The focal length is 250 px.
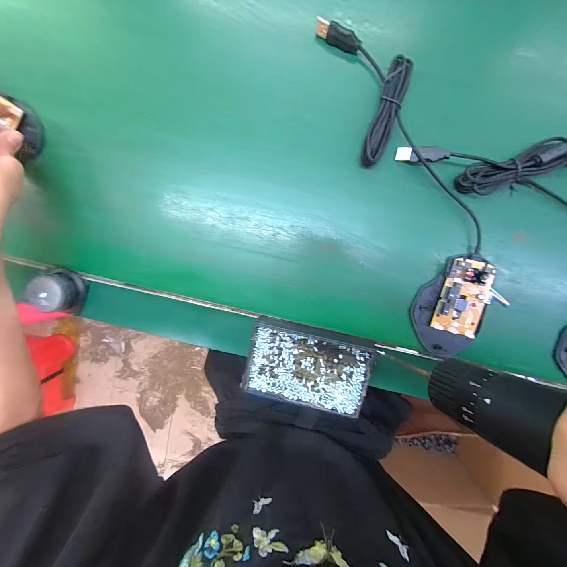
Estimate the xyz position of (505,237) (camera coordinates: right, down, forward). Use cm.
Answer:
(23.3, -4.9, 26.6)

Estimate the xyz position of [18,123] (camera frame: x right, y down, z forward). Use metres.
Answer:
(-0.298, -0.180, 0.284)

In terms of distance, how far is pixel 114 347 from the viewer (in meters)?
1.138

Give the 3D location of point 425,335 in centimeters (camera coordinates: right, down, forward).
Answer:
(16.0, 5.8, 28.5)

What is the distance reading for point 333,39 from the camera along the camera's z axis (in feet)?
0.823

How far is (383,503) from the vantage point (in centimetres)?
27.7

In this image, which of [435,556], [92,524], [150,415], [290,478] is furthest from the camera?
[150,415]

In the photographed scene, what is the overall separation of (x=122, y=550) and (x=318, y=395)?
213mm

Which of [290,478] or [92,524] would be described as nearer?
[92,524]

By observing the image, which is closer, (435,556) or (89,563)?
(89,563)

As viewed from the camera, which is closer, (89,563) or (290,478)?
(89,563)

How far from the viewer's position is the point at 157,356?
113.8cm

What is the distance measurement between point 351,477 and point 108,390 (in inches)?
49.99

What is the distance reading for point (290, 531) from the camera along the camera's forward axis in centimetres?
23.5

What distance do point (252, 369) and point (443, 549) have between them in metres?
0.250

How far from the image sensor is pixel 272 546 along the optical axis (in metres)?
0.221

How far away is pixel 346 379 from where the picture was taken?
0.293 metres

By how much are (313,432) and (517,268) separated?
32.6 centimetres

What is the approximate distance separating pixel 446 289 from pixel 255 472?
30.1 centimetres

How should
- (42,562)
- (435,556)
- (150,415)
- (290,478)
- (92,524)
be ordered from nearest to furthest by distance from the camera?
(42,562), (92,524), (435,556), (290,478), (150,415)

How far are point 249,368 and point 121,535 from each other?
0.564 ft

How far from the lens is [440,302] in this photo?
273 mm

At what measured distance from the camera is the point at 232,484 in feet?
0.913
